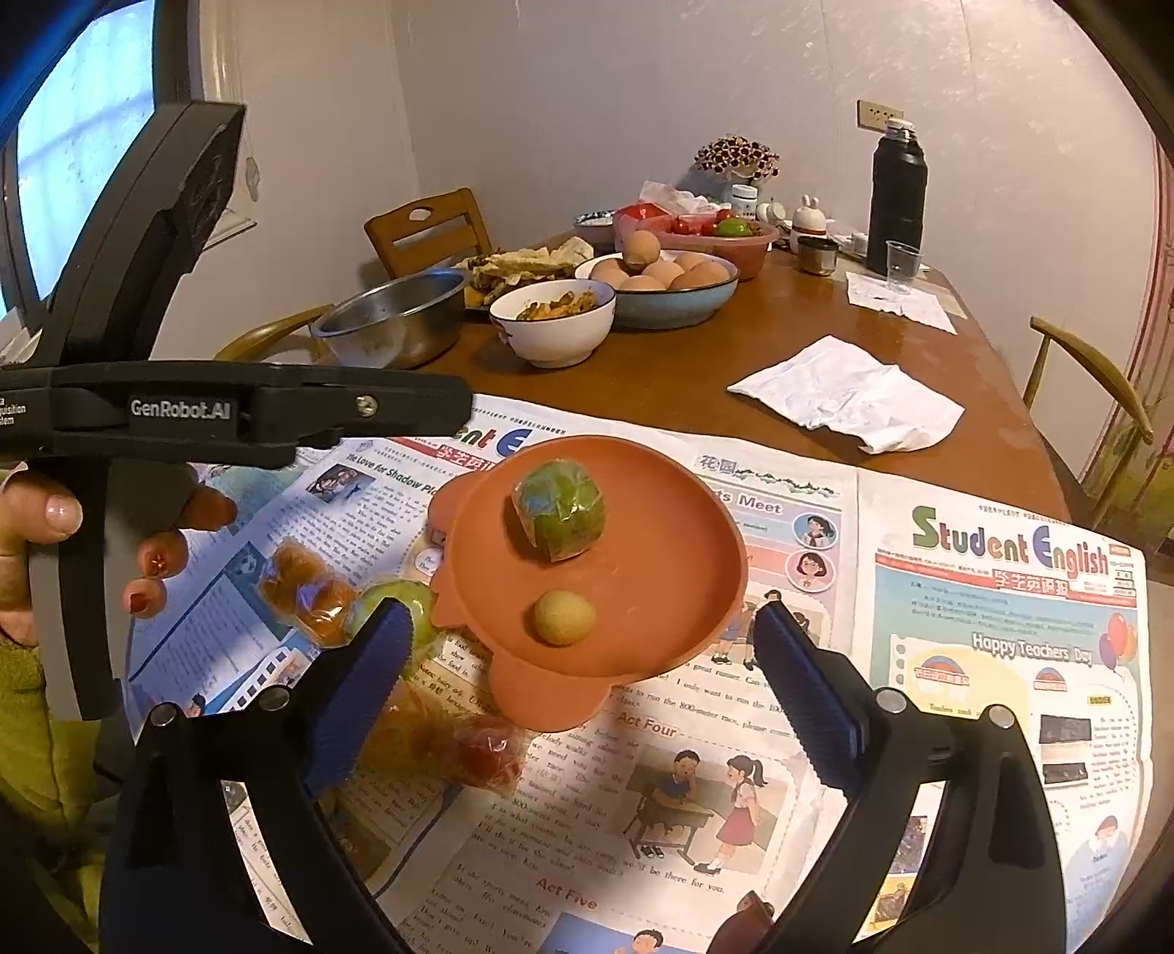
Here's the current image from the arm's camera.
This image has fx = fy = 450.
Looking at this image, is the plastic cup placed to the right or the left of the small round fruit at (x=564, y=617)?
Right
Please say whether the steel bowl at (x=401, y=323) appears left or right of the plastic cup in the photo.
Left
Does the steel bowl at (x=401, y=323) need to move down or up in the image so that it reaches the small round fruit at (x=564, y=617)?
Down
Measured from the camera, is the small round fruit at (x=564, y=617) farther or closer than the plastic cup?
Closer
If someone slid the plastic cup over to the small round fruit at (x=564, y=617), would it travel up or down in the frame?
Down
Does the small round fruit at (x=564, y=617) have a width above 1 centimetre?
Yes
